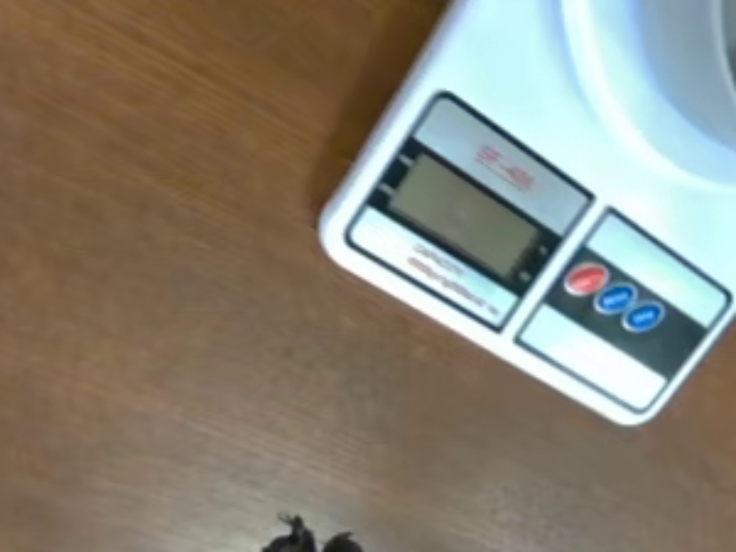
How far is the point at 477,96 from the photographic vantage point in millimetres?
246

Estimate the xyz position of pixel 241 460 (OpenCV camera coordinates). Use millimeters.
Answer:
(-44, 64, 272)

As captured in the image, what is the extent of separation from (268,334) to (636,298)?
0.428 feet

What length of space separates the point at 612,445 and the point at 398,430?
9.4cm

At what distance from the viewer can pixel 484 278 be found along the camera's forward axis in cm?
26.8

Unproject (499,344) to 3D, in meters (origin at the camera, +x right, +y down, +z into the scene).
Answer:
(0.045, 0.024, 0.278)

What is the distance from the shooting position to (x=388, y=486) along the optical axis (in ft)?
0.96

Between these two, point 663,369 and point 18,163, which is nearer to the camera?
point 18,163

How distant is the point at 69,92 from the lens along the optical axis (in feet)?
0.75

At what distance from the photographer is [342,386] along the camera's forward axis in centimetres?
27.8

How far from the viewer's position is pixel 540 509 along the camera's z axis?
31.8 centimetres

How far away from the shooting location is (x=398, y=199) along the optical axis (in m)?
0.25

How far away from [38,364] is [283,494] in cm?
9.6

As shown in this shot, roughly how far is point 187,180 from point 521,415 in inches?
6.03

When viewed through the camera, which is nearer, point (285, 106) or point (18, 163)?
point (18, 163)

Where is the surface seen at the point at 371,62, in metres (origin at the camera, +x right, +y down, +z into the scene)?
(0.001, -0.068, 0.256)

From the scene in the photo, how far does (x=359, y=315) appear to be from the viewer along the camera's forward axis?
27.4cm

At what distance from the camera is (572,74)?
252mm

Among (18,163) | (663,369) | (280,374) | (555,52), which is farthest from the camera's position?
(663,369)

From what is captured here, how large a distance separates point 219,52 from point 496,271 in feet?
0.37

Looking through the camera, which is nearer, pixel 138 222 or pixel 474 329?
pixel 138 222

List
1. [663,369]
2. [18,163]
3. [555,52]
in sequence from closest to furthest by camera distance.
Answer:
[18,163], [555,52], [663,369]

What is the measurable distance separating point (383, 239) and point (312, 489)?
96mm
